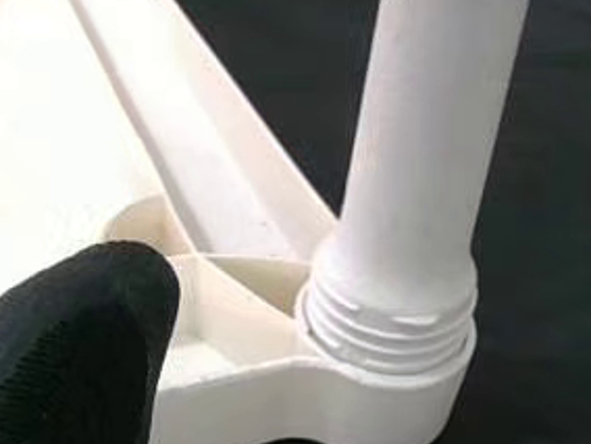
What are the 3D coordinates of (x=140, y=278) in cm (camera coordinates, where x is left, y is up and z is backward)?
(1.6, -0.6, -9.4)

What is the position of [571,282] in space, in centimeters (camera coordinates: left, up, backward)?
(-12.3, -2.7, -37.3)

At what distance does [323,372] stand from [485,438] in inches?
2.77

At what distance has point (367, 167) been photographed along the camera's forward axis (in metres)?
0.235

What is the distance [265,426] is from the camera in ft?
0.893

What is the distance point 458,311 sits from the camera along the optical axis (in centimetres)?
25.9

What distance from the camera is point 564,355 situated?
0.334m

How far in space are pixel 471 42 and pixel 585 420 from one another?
0.550 feet

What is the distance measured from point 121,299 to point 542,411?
0.830ft

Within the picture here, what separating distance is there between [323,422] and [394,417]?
0.073 ft

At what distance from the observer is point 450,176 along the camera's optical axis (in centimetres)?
22.7

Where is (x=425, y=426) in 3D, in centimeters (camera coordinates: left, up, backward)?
(-4.2, -6.5, -27.4)

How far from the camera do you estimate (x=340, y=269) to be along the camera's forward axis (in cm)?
25.6

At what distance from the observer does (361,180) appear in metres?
0.239

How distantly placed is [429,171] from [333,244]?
0.149 ft

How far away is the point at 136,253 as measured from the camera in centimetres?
9.7

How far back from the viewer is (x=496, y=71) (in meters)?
0.215
